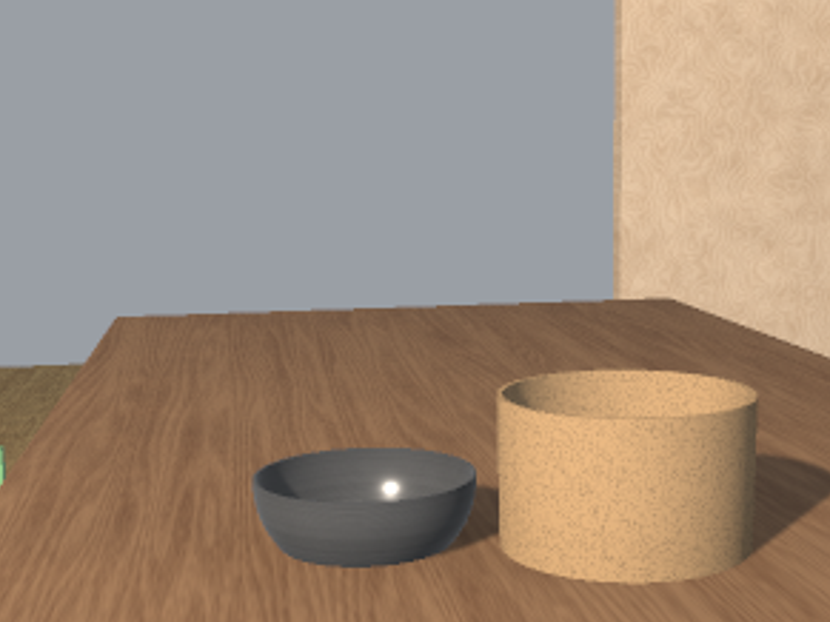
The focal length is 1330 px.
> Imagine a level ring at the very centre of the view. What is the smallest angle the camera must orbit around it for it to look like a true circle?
83 deg
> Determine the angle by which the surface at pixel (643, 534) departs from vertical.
1 deg
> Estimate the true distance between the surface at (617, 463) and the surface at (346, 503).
4 inches
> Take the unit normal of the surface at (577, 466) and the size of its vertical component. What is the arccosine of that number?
90 deg
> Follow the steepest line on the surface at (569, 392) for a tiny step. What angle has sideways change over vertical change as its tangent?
0 deg
